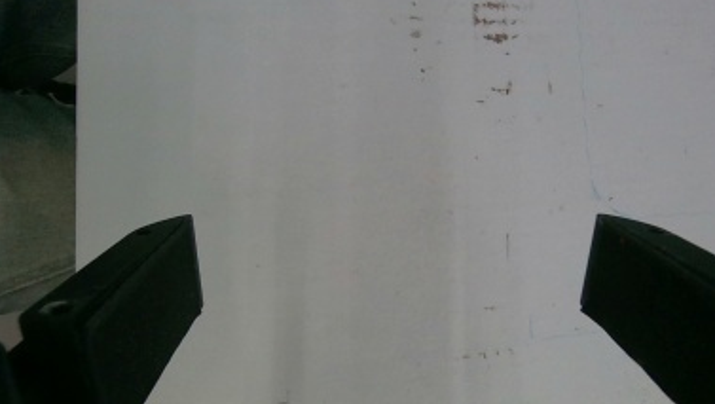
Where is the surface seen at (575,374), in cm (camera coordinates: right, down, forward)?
(13.7, 10.8, 25.6)

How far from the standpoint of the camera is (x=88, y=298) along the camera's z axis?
0.060m

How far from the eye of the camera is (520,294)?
0.253 metres

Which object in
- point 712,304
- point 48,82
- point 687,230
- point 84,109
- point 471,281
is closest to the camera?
point 712,304

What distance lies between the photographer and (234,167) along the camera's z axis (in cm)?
22.2

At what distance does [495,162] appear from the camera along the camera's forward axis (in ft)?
0.839

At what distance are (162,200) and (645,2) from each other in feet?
1.125

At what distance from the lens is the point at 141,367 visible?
0.225 ft

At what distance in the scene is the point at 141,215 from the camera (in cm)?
21.1

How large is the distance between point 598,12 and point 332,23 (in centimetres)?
18.5

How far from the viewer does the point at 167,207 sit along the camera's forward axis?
214 mm

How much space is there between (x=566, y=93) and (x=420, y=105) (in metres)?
0.102

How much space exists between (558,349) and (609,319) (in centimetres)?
19.1

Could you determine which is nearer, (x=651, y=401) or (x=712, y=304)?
(x=712, y=304)

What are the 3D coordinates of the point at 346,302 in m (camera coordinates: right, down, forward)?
(-0.006, 0.056, 0.230)

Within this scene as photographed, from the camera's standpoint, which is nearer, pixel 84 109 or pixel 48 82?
pixel 84 109

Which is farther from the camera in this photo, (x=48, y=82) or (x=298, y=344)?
(x=48, y=82)

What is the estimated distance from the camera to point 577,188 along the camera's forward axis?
267 millimetres

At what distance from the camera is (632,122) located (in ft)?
0.919

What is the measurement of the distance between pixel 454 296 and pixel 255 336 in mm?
116

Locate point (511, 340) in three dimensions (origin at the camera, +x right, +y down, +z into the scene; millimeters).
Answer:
(93, 84, 249)

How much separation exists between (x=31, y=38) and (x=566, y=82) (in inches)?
17.25

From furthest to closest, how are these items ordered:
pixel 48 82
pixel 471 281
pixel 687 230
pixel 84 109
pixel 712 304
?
pixel 48 82 > pixel 687 230 > pixel 471 281 > pixel 84 109 > pixel 712 304
